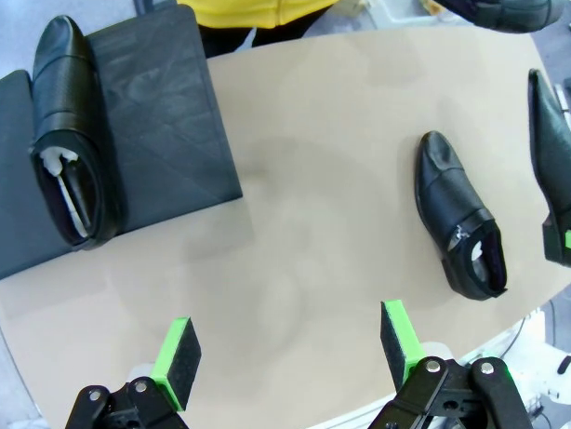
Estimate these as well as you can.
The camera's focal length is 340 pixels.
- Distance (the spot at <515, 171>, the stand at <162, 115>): 61.3 centimetres
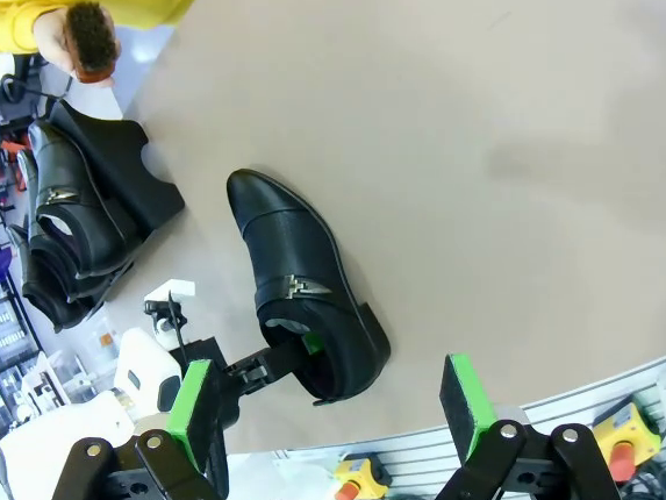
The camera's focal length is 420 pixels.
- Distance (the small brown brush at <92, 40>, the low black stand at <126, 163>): 17.8 centimetres
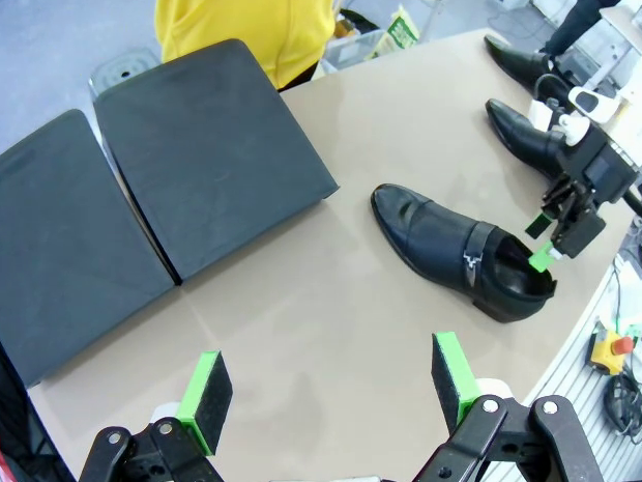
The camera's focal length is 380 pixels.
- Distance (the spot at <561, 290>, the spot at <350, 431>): 41.2 centimetres
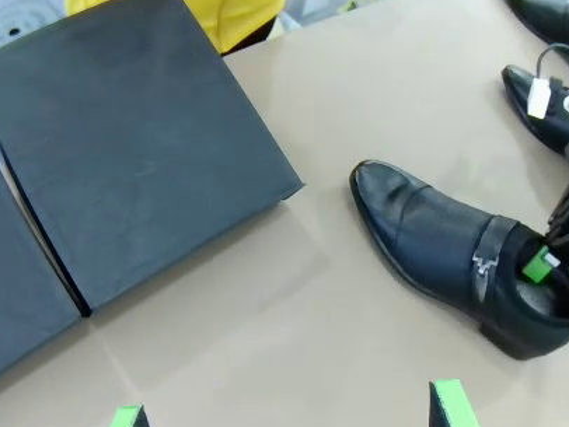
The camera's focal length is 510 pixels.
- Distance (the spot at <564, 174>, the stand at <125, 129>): 55.6 centimetres
